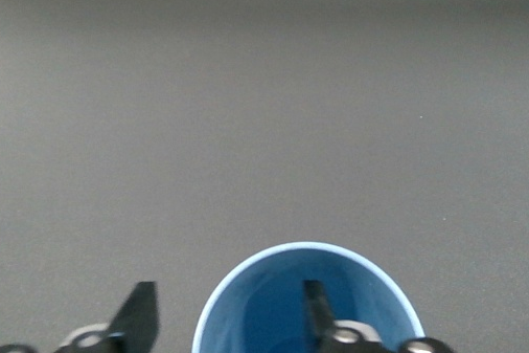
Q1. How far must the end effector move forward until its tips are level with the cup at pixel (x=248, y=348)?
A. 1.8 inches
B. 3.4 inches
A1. A

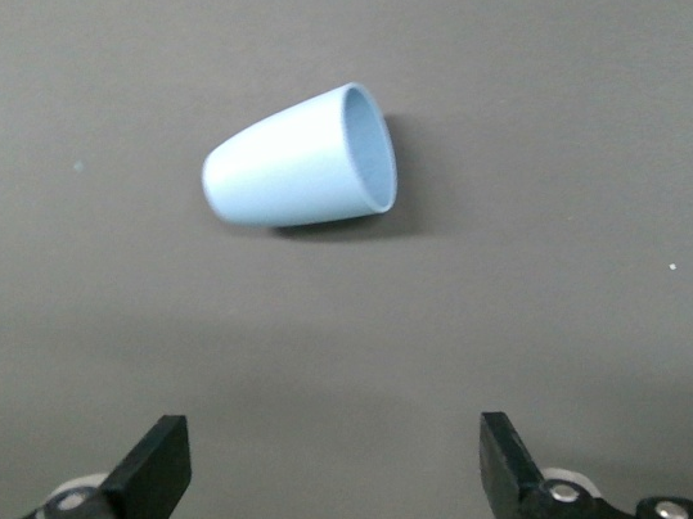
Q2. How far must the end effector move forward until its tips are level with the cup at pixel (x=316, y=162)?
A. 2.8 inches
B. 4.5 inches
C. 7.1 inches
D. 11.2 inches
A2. B

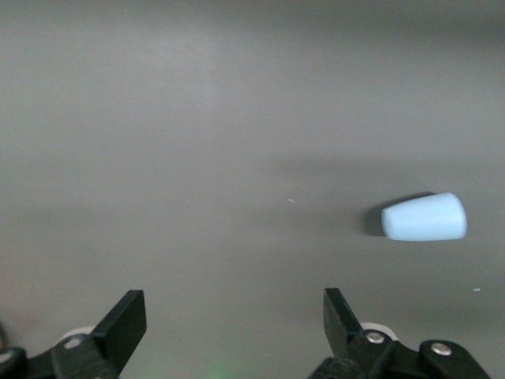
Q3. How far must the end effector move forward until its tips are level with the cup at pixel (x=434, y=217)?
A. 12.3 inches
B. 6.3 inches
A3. A

